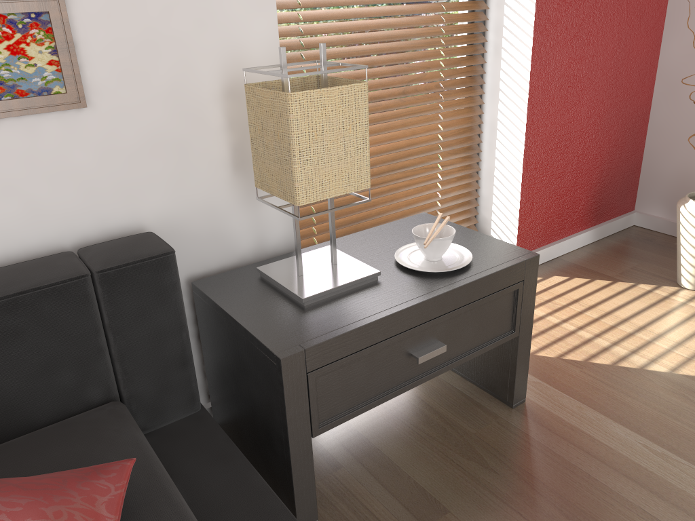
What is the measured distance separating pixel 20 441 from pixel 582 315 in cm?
164

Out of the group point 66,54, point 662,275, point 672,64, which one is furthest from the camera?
point 672,64

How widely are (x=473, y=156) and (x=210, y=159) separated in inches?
47.4

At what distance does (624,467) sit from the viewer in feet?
4.45

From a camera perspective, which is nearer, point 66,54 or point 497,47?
point 66,54

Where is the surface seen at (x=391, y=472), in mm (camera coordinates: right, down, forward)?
(101, 482, 1368)

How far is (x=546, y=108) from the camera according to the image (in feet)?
6.93

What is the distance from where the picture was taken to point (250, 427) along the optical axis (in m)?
1.28

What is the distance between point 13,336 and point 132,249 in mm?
249

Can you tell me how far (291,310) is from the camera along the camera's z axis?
1.21m

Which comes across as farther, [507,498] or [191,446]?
[507,498]

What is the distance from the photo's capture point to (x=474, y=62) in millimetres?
2077

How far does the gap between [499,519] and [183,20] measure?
1198mm

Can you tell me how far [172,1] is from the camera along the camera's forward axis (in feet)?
3.88

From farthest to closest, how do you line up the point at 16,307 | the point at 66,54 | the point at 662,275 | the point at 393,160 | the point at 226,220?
the point at 662,275, the point at 393,160, the point at 226,220, the point at 66,54, the point at 16,307

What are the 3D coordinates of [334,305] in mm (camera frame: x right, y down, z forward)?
(-25, 91, 1217)

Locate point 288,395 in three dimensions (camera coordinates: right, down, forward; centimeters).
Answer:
(-11, 24, 108)

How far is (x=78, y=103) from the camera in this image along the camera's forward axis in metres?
1.13

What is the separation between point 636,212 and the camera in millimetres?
2668

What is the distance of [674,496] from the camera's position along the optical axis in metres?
1.27

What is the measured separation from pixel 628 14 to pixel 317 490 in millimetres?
2006

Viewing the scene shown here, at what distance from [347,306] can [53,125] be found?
66 centimetres

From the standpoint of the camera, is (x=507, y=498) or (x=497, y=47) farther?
(x=497, y=47)
